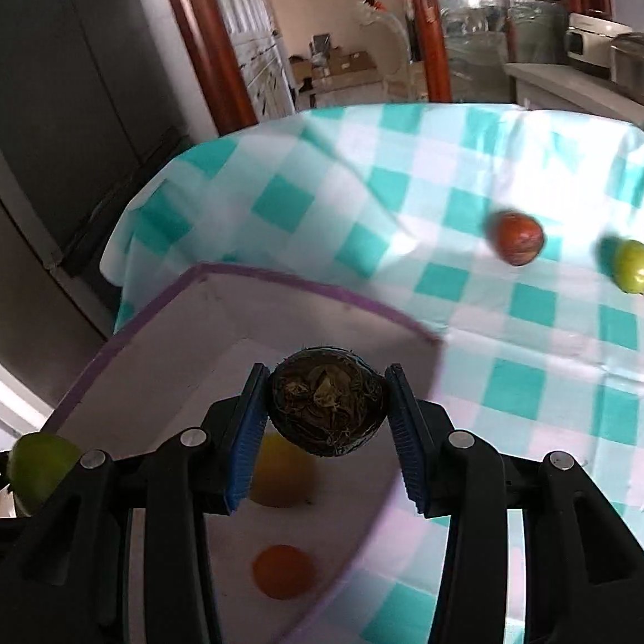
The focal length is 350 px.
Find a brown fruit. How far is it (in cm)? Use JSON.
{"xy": [518, 238], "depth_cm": 35.2}
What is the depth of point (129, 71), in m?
0.649
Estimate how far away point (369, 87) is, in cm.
383.2
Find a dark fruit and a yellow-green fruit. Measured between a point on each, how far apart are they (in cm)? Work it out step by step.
Dark fruit: pixel (329, 401), depth: about 10.4 cm
Yellow-green fruit: pixel (283, 481), depth: about 22.3 cm
Gap across the image: about 11.1 cm
Depth gap = 22.3 - 10.4 = 11.9 cm
Straight-line distance = sqrt(gap across the image^2 + depth gap^2) = sqrt(11.1^2 + 11.9^2) = 16.3 cm
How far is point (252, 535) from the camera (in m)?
0.232
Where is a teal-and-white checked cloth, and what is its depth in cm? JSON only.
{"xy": [372, 200], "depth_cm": 43.2}
